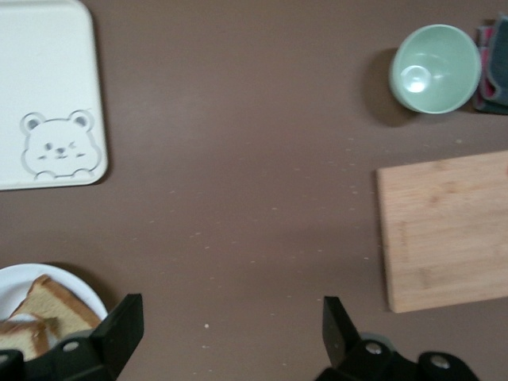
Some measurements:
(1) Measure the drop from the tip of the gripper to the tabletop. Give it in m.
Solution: 0.325
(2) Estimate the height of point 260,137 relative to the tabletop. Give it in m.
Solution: 0.000
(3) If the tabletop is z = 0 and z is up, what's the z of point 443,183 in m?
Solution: 0.016
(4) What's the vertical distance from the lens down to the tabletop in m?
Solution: 0.483
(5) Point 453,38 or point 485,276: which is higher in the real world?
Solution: point 453,38
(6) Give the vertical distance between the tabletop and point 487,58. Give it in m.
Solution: 0.020
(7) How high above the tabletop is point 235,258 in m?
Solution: 0.000
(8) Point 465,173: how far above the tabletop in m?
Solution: 0.016
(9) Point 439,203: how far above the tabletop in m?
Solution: 0.016
